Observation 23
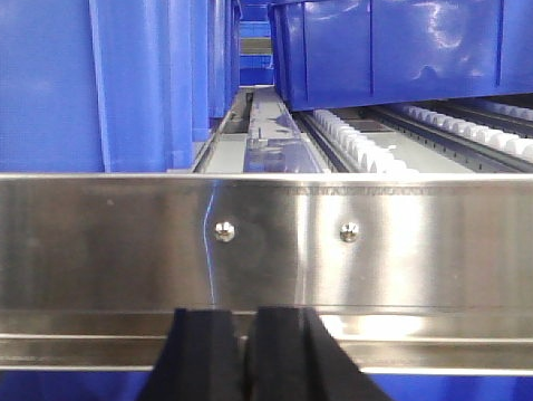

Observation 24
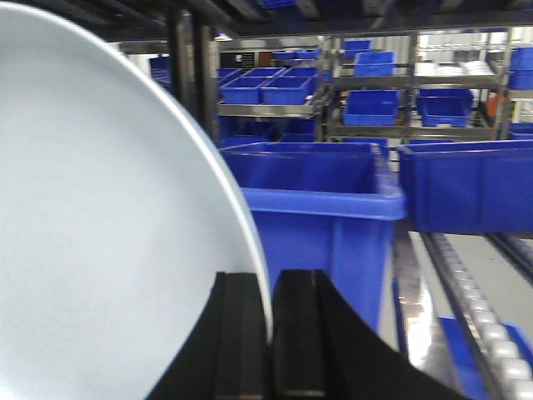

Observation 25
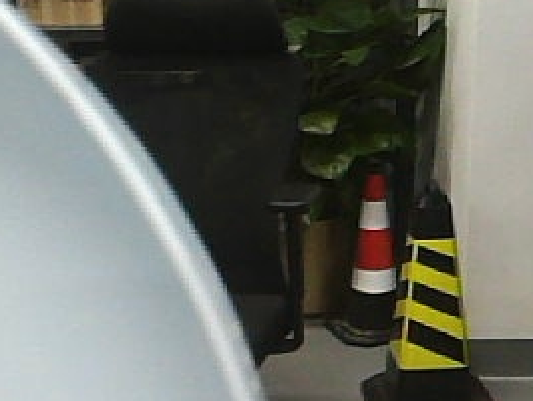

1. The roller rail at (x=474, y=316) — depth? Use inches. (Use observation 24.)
19.9 inches
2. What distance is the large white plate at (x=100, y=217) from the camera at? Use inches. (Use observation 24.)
6.0 inches
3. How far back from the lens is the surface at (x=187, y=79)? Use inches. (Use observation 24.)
38.5 inches
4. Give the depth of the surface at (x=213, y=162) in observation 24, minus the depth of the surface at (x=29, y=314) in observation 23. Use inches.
-5.6 inches
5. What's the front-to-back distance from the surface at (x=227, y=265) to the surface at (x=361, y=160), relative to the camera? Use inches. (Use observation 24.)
24.3 inches
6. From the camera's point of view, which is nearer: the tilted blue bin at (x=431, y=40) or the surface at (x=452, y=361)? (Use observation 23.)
the surface at (x=452, y=361)
